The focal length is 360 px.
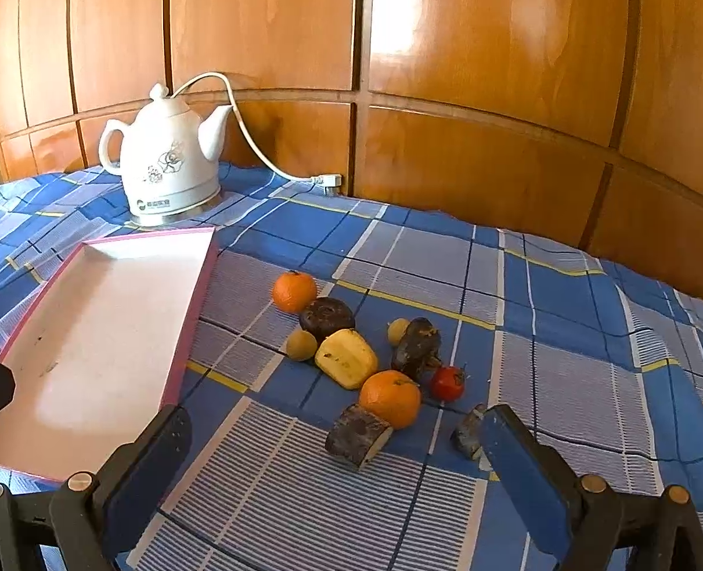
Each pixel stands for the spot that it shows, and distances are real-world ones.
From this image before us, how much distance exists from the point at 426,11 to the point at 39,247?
66.2 cm

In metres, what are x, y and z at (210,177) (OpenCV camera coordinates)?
(-0.205, -0.161, 0.479)

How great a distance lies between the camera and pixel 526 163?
1.494ft

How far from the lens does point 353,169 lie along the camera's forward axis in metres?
0.556

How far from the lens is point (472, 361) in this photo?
0.291 m

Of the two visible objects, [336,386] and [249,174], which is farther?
[249,174]

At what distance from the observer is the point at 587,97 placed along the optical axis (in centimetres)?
36.6

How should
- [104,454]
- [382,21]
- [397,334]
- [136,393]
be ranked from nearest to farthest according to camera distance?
[104,454], [136,393], [397,334], [382,21]

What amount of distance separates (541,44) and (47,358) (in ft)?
2.227

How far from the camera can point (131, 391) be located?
227 millimetres

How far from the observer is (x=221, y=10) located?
445mm

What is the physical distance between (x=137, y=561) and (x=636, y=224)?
2.292 ft

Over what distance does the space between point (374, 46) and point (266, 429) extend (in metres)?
0.497

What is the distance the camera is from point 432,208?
54.7 centimetres

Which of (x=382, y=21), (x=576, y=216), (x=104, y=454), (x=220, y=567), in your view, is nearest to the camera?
(x=220, y=567)

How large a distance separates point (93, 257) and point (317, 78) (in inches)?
16.21

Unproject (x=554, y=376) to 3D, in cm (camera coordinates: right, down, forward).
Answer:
(18.4, 8.0, 27.8)

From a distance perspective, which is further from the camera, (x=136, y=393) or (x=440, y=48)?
(x=440, y=48)

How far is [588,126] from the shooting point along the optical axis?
0.388 m

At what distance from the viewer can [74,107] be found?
2.108ft

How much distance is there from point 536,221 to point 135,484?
567 millimetres

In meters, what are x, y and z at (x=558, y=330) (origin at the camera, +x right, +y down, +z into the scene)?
(0.218, 0.045, 0.327)

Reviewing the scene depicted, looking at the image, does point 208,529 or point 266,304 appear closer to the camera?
point 208,529
